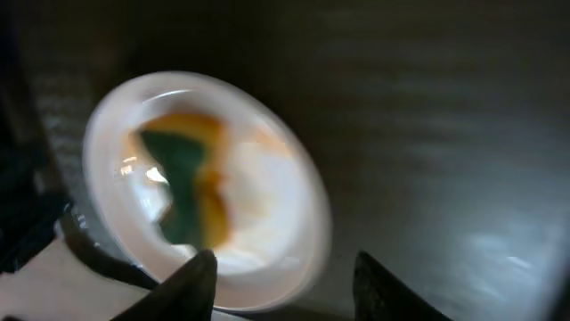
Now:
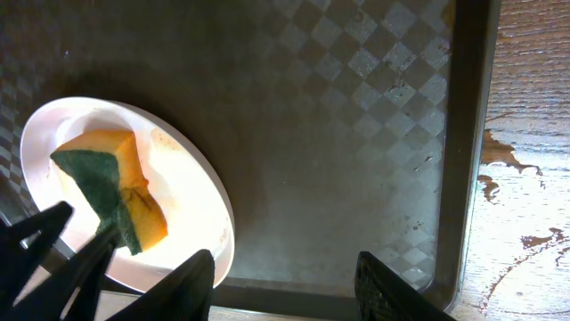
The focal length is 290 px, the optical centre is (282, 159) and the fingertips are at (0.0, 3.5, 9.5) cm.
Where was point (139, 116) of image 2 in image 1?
[250, 109]
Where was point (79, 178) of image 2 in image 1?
[164, 164]
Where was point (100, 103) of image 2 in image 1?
[205, 86]
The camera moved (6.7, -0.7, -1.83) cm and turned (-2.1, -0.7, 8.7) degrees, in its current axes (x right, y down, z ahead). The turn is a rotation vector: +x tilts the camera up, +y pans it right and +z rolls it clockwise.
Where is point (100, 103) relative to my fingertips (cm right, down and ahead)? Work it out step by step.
Match in image 1: (205, 86)
Lens distortion: small
Corrected for the turn = (205, 86) rotated by (2.1, 0.7, -8.7) degrees = (197, 87)
Shift in x = 197 - 100 = 97 px
Pixels from centre = 197 - 282 = -85 px
Depth = (focal length * move right - pixels from centre * move ahead) / shift = (290 * 6.7 - (-85) * (-1.83)) / 97 = (1943 - 155.55) / 97 = 1787.45 / 97 = 18.4 cm
Right of the camera ≈ -11.7 cm
Down from the camera ≈ -3.6 cm
From the fingertips = (right, down, depth) - fingertips = (-11.7, -3.6, 18.4) - (0.0, 3.5, 9.5) = (-11.7, -7.1, 8.9) cm
Would the fingertips close on that exact spot? no
